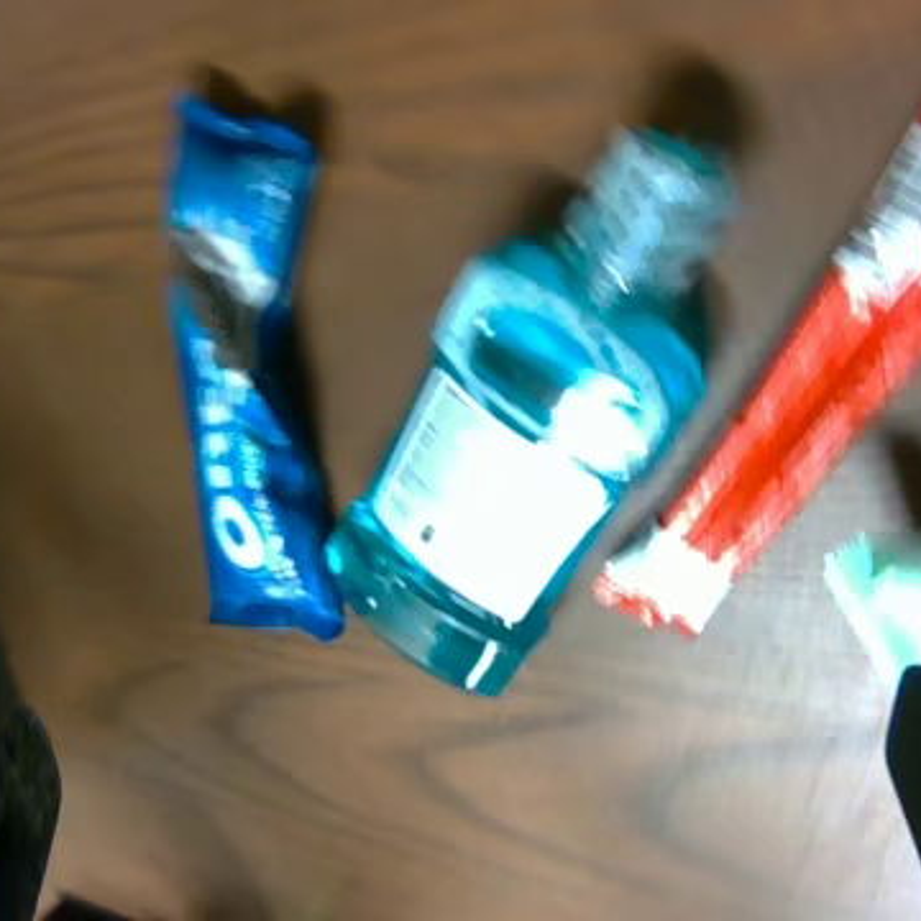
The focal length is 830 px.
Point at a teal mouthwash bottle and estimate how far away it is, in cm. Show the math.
Location: (566, 374)
Edges: (439, 322), (650, 462)
Span in the image = sqrt((650 - 439)^2 + (462 - 322)^2) = 253 px
Real span: about 6.8 cm
Distance from the camera = focal length * real span / span in the image = 830 * 6.8 / 253 = 22.3 cm
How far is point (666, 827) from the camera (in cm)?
28.1
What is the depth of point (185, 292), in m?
0.282
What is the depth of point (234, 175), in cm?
26.4
